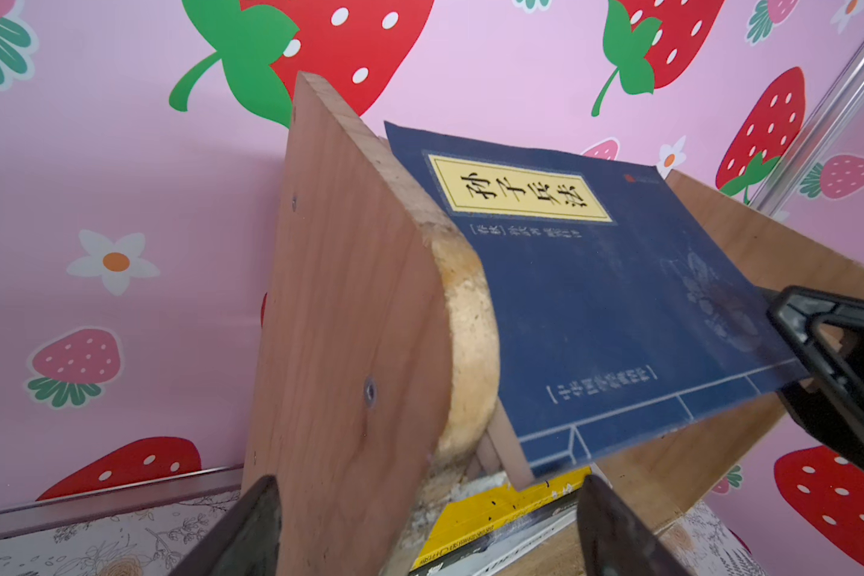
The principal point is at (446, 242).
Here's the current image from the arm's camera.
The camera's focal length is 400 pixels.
Input: Suppose the fingertips of the gripper sit at the origin. Along the camera axes, x right, y down, z forward, where is the yellow label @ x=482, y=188, in inches?
Output: (0.9, -3.2, 3.0)
